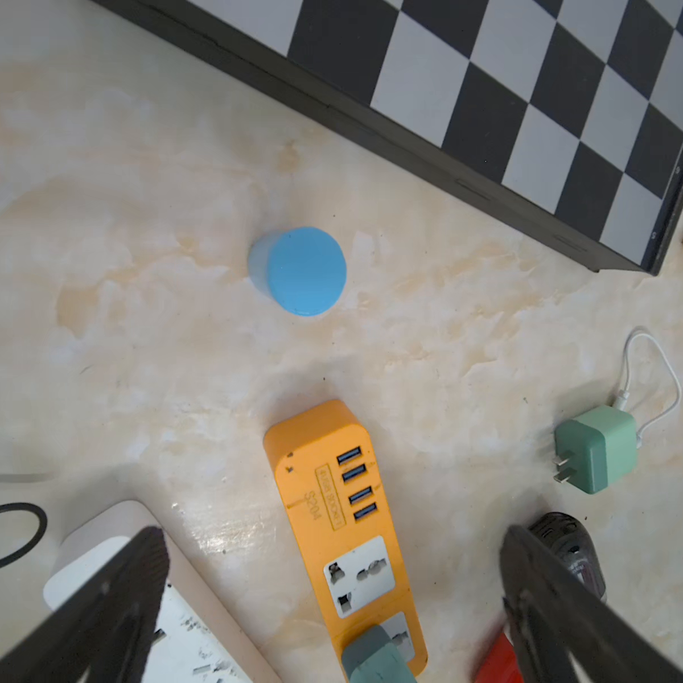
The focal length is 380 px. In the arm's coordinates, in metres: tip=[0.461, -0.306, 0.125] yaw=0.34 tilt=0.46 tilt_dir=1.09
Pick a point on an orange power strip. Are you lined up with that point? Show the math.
Orange power strip: at (319, 449)
Spot straight below the gripper: (262, 403)
Gap right in the image ≈ 0.021 m
Gap up in the image ≈ -0.014 m
Image right, in the arm's axes = (cos(yaw), sin(yaw)) = (cos(0.34), sin(0.34)) = (0.943, 0.333)
Image up, in the arm's axes = (-sin(yaw), cos(yaw)) = (-0.333, 0.943)
Move = gap right × image right + gap up × image up = 0.021 × (0.943, 0.333) + (-0.014) × (-0.333, 0.943) = (0.024, -0.006) m
Target = tip + move = (0.461, -0.306) + (0.024, -0.006) = (0.485, -0.312) m
Length of the move = √(0.024² + (-0.006)²) = 0.025 m
Lined up (within 0.02 m)? 0.025 ≥ 0.02, so no
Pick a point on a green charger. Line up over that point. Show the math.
Green charger: at (596, 437)
Spot straight below the gripper: (262, 403)
Gap right in the image ≈ 0.212 m
Gap up in the image ≈ -0.039 m
Image right, in the arm's axes = (cos(yaw), sin(yaw)) = (cos(0.34), sin(0.34)) = (0.943, 0.333)
Image up, in the arm's axes = (-sin(yaw), cos(yaw)) = (-0.333, 0.943)
Move = gap right × image right + gap up × image up = 0.212 × (0.943, 0.333) + (-0.039) × (-0.333, 0.943) = (0.213, 0.034) m
Target = tip + move = (0.461, -0.306) + (0.213, 0.034) = (0.674, -0.272) m
Length of the move = √(0.213² + 0.034²) = 0.216 m
Lined up before the move (within 0.02 m)? 0.216 ≥ 0.02, so no
